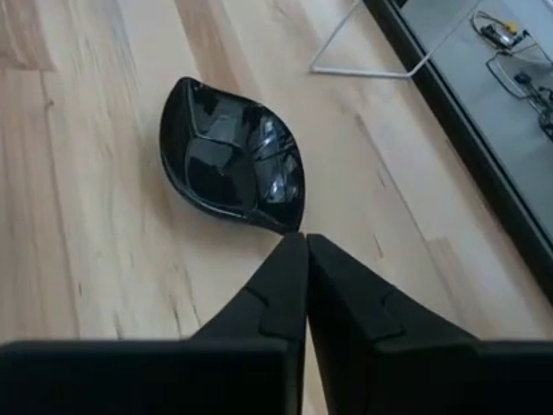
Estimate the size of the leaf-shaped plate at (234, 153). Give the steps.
Real size ≈ 8.5 cm
Edge pixels: (160, 131), (305, 184)
Apparent size = √((305 − 160)² + (184 − 131)²) = 154 px
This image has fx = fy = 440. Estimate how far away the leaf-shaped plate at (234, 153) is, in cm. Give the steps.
Depth = focal length × real size / apparent size = 440 × 8.5 / 154 = 24.3 cm
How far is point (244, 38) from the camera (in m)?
0.345
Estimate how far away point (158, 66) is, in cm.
28.9
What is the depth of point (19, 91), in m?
0.234
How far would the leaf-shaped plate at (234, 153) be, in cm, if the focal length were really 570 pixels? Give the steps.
Depth = focal length × real size / apparent size = 570 × 8.5 / 154 = 31.5 cm
